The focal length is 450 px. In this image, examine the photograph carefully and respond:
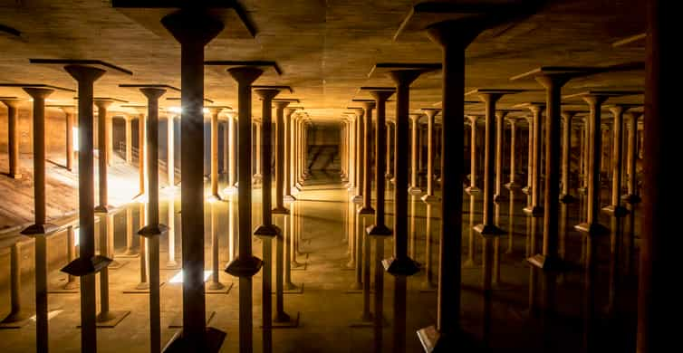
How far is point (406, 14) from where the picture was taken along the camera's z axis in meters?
5.38

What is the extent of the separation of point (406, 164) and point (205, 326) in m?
5.43

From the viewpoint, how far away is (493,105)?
13352 millimetres

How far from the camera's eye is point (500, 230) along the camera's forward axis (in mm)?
13281

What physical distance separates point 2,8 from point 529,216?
15.5 m

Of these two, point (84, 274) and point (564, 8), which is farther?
point (84, 274)

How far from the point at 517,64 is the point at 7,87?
1327 centimetres

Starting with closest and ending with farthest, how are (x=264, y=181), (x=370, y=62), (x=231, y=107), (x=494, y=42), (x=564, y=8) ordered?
(x=564, y=8)
(x=494, y=42)
(x=370, y=62)
(x=264, y=181)
(x=231, y=107)

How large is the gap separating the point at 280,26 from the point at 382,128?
6727 millimetres

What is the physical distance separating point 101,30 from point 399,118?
563cm

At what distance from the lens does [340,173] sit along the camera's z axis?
39406 millimetres

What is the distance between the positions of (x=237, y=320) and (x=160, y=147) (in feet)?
112

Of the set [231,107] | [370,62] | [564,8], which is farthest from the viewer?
[231,107]

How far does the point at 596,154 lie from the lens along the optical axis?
12.9 meters

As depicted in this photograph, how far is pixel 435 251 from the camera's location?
35.9 feet

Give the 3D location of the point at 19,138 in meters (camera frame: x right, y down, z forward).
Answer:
(-16.16, -1.89, 22.70)

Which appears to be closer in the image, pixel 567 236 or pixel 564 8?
pixel 564 8

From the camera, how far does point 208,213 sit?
1733cm

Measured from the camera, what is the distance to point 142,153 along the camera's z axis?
1975 cm

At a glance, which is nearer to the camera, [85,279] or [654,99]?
[654,99]

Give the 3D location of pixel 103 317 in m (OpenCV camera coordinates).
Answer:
(-3.56, 2.11, 6.78)

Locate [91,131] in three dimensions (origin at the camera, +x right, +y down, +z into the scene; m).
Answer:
(-5.31, -0.95, 9.59)

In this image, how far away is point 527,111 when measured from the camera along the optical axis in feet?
71.4
